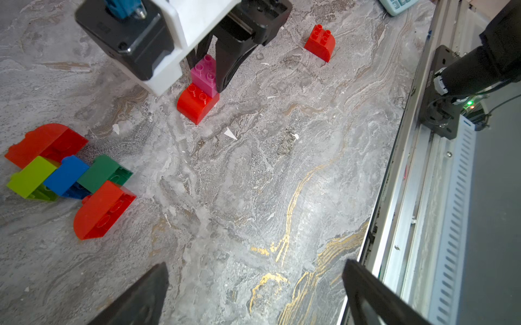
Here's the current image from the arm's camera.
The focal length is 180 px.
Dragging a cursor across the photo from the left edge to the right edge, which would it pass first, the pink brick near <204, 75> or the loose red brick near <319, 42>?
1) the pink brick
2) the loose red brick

1

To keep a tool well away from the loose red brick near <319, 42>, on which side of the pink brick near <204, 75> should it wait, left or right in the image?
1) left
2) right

1

